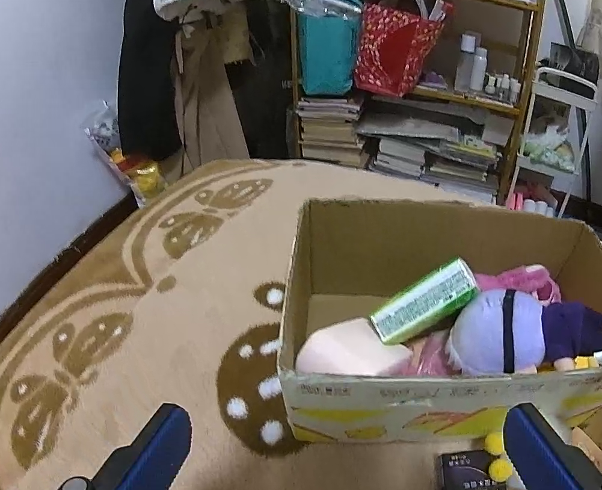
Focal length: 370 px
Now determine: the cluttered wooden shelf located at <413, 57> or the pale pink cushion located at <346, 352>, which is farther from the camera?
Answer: the cluttered wooden shelf
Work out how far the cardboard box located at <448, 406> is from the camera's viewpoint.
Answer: 0.183 m
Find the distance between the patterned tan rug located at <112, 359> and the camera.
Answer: 0.308 m
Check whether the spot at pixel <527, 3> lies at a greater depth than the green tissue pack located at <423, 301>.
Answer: yes
